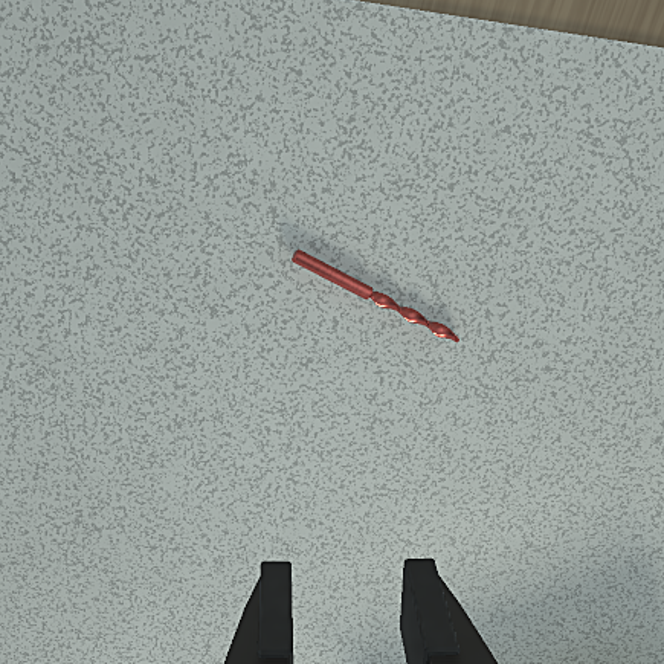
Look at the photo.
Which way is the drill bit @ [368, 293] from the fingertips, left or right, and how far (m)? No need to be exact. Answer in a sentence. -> With respect to the gripper tips, the lateral displacement of the drill bit @ [368, 293] is 0.01m to the right.
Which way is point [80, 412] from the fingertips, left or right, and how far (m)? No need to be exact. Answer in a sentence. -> With respect to the gripper tips, the lateral displacement of point [80, 412] is 0.07m to the left.
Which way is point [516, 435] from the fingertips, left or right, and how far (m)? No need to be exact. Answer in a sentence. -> With respect to the gripper tips, the lateral displacement of point [516, 435] is 0.06m to the right.
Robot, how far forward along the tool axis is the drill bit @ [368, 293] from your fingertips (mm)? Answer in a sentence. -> Looking down the gripper's axis, the fingertips are behind the drill bit @ [368, 293] by 72mm.
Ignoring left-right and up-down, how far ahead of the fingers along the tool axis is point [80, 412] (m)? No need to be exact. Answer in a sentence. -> Projected onto the approach axis, the distance from the fingertips to point [80, 412] comes to 0.07m.
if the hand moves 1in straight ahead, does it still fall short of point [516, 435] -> yes
